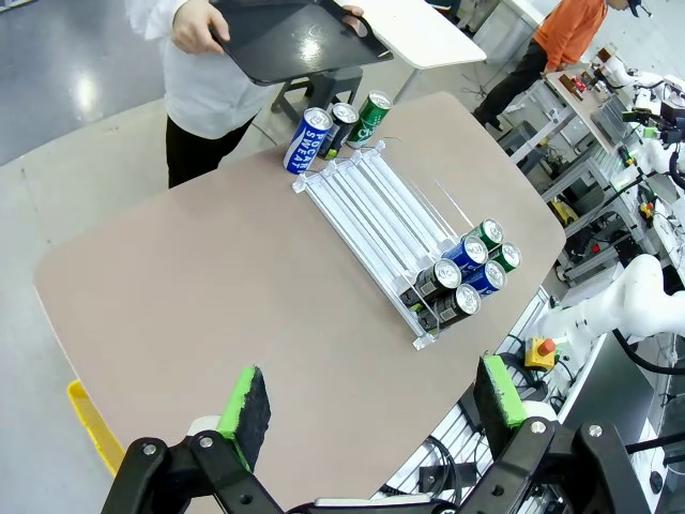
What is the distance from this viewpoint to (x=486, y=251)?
2.086 feet

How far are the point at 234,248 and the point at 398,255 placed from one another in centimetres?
30.5

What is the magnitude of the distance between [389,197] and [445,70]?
107.98 inches

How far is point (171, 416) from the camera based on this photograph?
46.9 centimetres

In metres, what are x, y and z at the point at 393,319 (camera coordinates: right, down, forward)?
(0.091, 0.101, 0.674)

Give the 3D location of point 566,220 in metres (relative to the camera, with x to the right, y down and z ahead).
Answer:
(1.539, -0.290, 2.335)

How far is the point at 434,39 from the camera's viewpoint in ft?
4.218

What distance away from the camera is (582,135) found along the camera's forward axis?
3077 mm

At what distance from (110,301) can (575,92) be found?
2.449 meters

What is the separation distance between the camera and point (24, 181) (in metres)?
1.265

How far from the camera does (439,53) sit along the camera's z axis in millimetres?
1240

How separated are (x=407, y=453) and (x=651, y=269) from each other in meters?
0.736

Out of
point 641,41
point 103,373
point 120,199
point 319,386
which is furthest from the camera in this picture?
point 641,41

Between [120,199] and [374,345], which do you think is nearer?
[374,345]

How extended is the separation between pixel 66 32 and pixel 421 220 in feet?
8.123

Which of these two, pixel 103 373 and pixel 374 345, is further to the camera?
pixel 374 345

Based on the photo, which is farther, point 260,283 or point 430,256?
point 430,256

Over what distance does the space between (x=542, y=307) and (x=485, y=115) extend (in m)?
1.855

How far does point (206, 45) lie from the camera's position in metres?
0.535

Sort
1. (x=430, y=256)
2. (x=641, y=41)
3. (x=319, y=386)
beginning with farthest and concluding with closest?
(x=641, y=41)
(x=430, y=256)
(x=319, y=386)

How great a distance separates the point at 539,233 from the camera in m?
0.983

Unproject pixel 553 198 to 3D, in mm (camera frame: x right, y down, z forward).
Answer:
(1424, -428, 2312)

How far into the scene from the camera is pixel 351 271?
2.234ft
